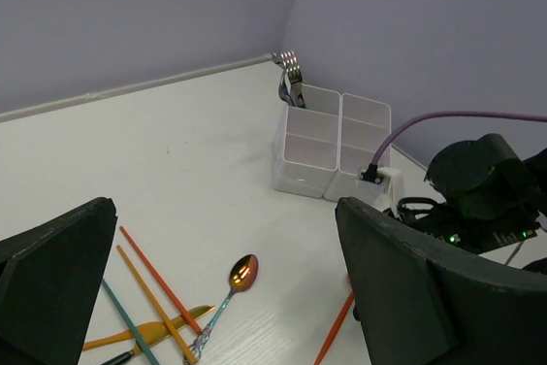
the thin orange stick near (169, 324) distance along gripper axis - 0.05 m.
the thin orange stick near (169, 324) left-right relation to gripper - Left.
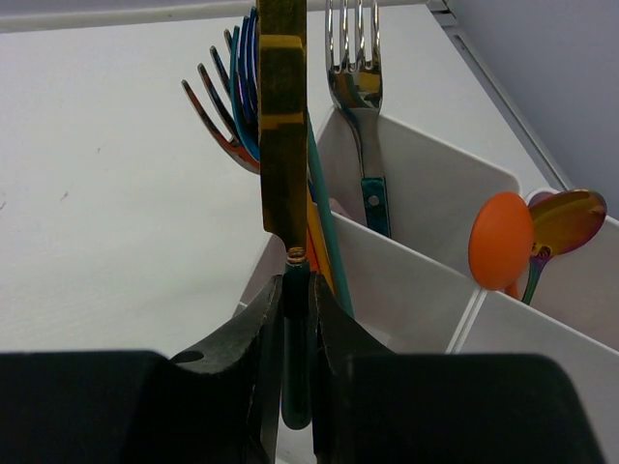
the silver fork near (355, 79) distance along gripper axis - 0.08 m.
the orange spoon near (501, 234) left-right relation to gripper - Right.
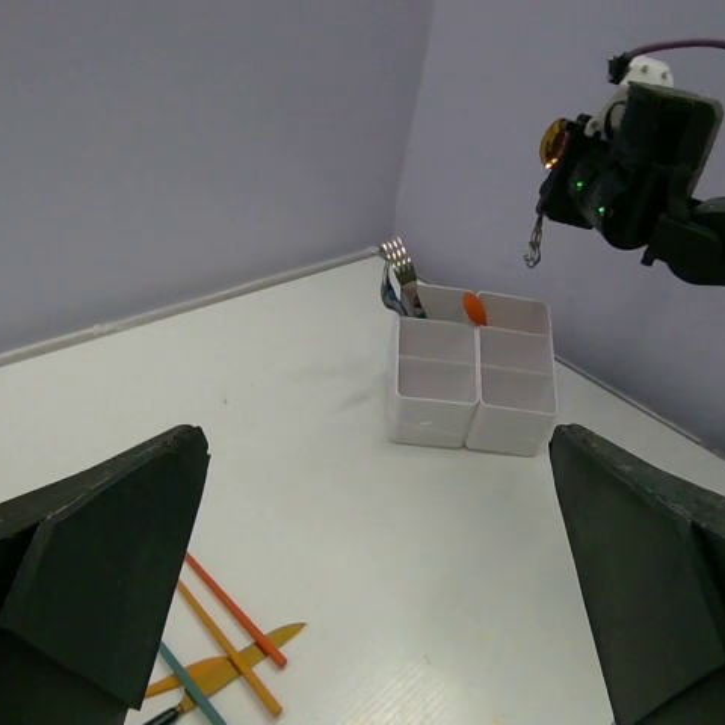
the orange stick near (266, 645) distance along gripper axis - 0.04 m.
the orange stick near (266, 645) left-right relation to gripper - Left.
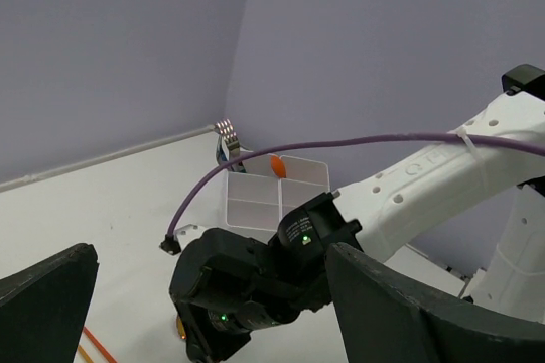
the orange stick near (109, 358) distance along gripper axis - 0.08 m.
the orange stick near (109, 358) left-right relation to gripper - Left.
